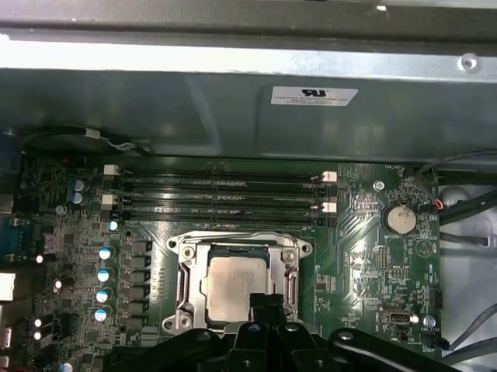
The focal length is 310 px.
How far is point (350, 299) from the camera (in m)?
0.21
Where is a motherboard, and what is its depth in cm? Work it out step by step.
Position in the image: (112, 230)
Edge pixels: (220, 331), (221, 160)
Apparent span = sqrt((221 - 220)**2 + (331 - 160)**2) = 171 px
Actual span ~ 11.8 cm
Distance = focal length * actual span / apparent span = 310 * 11.8 / 171 = 21.4 cm
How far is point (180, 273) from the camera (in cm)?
21.1
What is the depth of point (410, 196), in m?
0.22
